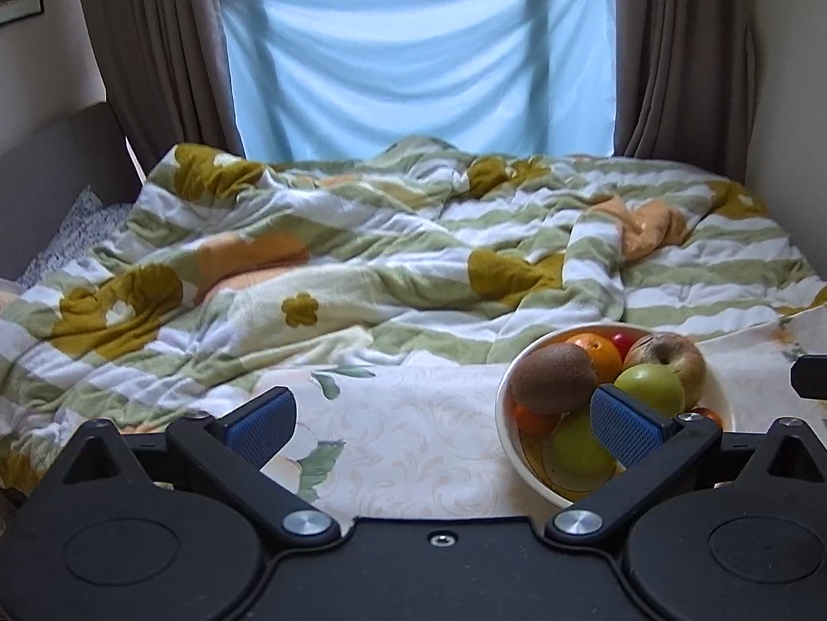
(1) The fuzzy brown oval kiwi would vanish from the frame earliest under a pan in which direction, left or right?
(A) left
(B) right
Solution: A
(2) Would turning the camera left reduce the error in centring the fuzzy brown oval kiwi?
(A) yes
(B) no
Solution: B
